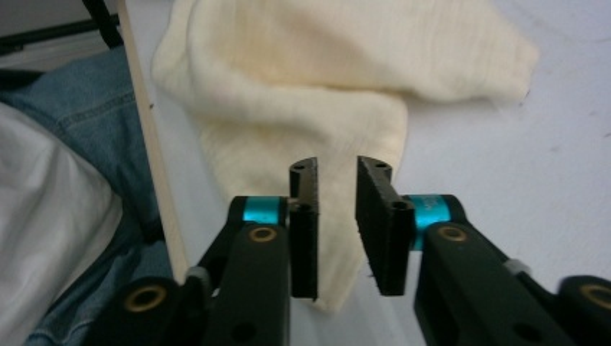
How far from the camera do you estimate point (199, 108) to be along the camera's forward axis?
6.79 inches

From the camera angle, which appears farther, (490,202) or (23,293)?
(23,293)

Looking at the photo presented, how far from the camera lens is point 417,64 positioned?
0.578 feet

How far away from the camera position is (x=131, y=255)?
0.247m

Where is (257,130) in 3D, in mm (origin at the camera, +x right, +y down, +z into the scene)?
(-25, -22, 167)

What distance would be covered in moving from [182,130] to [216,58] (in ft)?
0.145

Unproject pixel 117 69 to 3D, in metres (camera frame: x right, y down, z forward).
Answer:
(-0.187, -0.102, 0.310)

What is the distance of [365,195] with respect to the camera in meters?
0.094

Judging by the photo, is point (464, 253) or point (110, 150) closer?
point (464, 253)

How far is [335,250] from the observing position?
0.452 feet

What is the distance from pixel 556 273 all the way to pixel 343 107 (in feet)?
0.395

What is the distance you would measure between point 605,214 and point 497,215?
0.049m

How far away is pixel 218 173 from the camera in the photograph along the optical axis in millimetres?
159

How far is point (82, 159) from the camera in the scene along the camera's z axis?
272 mm

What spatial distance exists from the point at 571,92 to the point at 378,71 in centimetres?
11.6

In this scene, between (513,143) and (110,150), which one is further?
(110,150)

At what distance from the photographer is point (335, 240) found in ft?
0.456

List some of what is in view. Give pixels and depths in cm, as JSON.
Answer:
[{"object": "cloth", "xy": [317, 80], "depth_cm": 17.7}]
